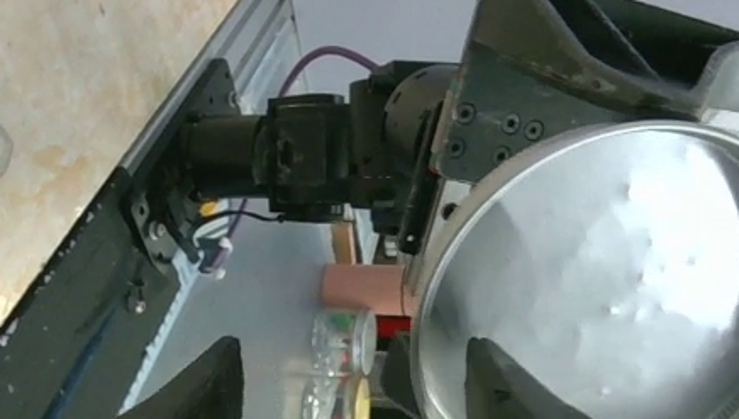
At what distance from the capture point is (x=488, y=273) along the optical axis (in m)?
0.151

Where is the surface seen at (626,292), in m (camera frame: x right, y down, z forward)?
(0.054, 0.018, 0.153)

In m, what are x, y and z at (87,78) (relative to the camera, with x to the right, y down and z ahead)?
(-0.169, -0.078, 0.441)

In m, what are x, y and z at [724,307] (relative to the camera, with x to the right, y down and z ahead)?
(0.075, 0.021, 0.155)

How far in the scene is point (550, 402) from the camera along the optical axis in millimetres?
105

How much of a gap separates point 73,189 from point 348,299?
1.900 ft

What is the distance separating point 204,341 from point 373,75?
1.045ft

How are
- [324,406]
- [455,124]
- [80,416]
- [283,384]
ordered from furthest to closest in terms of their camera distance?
[324,406] → [283,384] → [80,416] → [455,124]

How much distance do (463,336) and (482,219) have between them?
0.085 feet

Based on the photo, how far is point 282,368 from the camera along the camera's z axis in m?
0.811

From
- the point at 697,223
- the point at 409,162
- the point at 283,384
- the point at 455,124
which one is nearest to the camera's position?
the point at 697,223

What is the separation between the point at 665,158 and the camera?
0.474 ft

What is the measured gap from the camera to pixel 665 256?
0.151 metres

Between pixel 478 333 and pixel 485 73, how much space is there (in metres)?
0.087

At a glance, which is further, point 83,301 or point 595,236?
point 83,301

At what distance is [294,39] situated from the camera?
823 millimetres

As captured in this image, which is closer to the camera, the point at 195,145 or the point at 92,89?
the point at 92,89

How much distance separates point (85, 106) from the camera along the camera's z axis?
1.438 ft

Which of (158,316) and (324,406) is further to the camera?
(324,406)

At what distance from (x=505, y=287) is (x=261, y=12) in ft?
2.050

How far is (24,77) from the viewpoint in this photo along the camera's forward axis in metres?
0.385

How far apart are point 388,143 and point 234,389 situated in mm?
220

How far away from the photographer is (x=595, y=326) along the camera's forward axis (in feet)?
0.509
